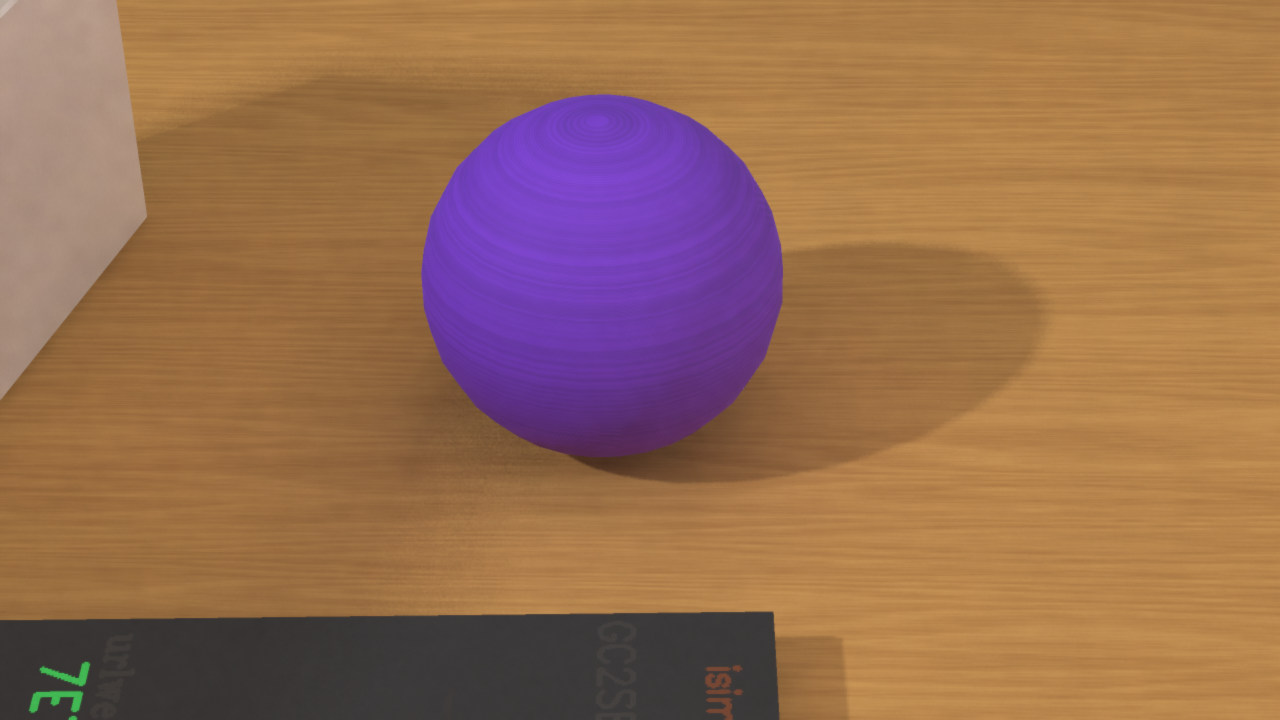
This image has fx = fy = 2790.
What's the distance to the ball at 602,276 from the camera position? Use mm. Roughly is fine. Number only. 483
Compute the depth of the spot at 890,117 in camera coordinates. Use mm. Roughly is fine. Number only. 625
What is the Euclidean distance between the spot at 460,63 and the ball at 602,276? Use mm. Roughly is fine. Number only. 177
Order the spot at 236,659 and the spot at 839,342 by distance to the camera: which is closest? spot at 236,659
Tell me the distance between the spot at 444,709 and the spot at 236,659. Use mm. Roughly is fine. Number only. 38
